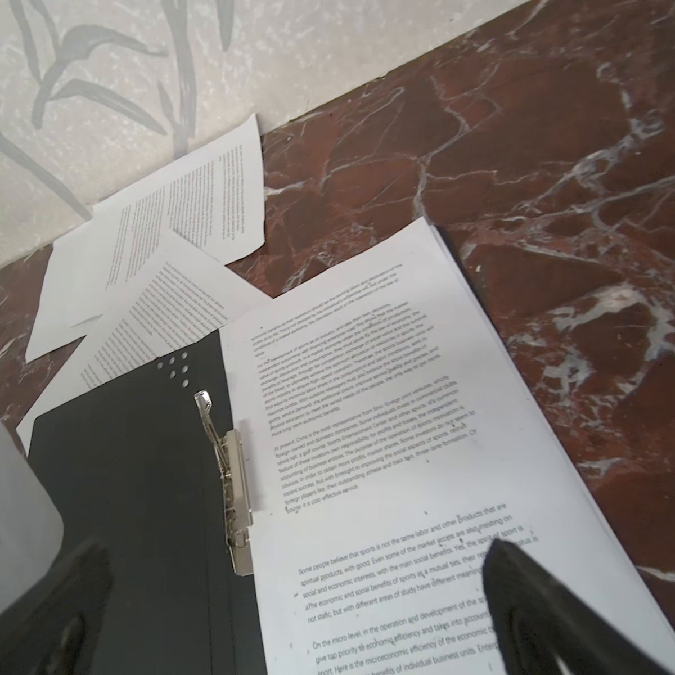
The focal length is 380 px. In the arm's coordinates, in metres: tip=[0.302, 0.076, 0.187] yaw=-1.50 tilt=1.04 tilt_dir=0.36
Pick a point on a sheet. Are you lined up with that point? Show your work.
Sheet: pixel (405, 455)
Where the gripper would land if it went straight down: (415, 562)
Offset right in the picture ≈ 0.003 m
Offset up in the picture ≈ 0.060 m
Picture right, in the arm's axes = (cos(yaw), sin(yaw)) = (cos(-1.50), sin(-1.50)) = (0.071, -0.997)
Picture up, in the arm's axes = (-sin(yaw), cos(yaw)) = (0.997, 0.071)
Move = offset right * picture right + offset up * picture up = 0.003 * (0.071, -0.997) + 0.060 * (0.997, 0.071) = (0.060, 0.001) m
Target = tip + move = (0.302, 0.076) + (0.060, 0.001) = (0.362, 0.077) m
Length of the move = sqrt(0.060^2 + 0.001^2) = 0.060 m
Lined up (within 0.02 m)? 0.060 >= 0.02, so no
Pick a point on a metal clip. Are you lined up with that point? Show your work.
Metal clip: pixel (225, 446)
Where the gripper would land if it went straight down: (415, 562)
Offset right in the picture ≈ -0.138 m
Offset up in the picture ≈ 0.080 m
Picture right, in the arm's axes = (cos(yaw), sin(yaw)) = (cos(-1.50), sin(-1.50)) = (0.071, -0.997)
Picture up, in the arm's axes = (-sin(yaw), cos(yaw)) = (0.997, 0.071)
Move = offset right * picture right + offset up * picture up = -0.138 * (0.071, -0.997) + 0.080 * (0.997, 0.071) = (0.070, 0.143) m
Target = tip + move = (0.302, 0.076) + (0.070, 0.143) = (0.372, 0.219) m
Length of the move = sqrt(0.070^2 + 0.143^2) = 0.159 m
Lined up (within 0.02 m)? 0.159 >= 0.02, so no
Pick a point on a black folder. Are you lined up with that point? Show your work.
Black folder: pixel (121, 451)
Where the gripper would land if it went straight down: (415, 562)
Offset right in the picture ≈ -0.266 m
Offset up in the picture ≈ 0.092 m
Picture right, in the arm's axes = (cos(yaw), sin(yaw)) = (cos(-1.50), sin(-1.50)) = (0.071, -0.997)
Picture up, in the arm's axes = (-sin(yaw), cos(yaw)) = (0.997, 0.071)
Move = offset right * picture right + offset up * picture up = -0.266 * (0.071, -0.997) + 0.092 * (0.997, 0.071) = (0.073, 0.272) m
Target = tip + move = (0.302, 0.076) + (0.073, 0.272) = (0.375, 0.348) m
Length of the move = sqrt(0.073^2 + 0.272^2) = 0.282 m
Lined up (within 0.02 m)? 0.282 >= 0.02, so no
